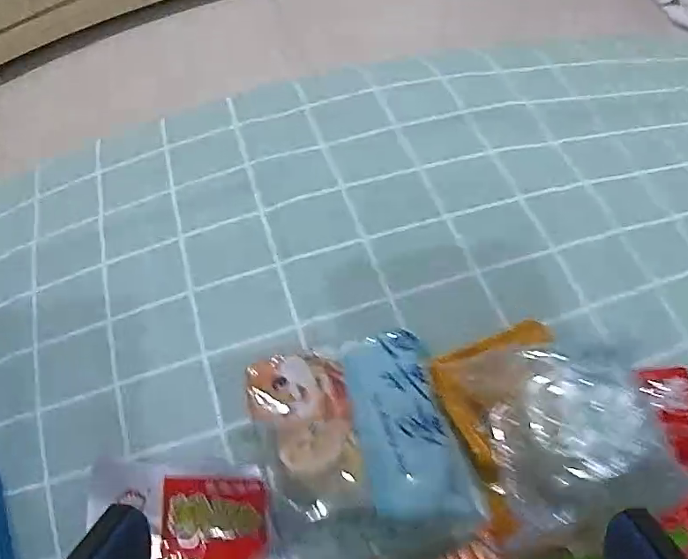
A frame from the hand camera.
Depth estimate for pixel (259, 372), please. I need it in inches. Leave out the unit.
7.9

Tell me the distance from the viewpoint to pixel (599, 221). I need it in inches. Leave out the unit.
11.0

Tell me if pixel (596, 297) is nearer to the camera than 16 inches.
yes

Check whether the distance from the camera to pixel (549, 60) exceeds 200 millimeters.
yes

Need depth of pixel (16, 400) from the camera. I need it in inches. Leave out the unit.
9.2

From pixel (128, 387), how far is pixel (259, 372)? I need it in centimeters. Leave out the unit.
7.9

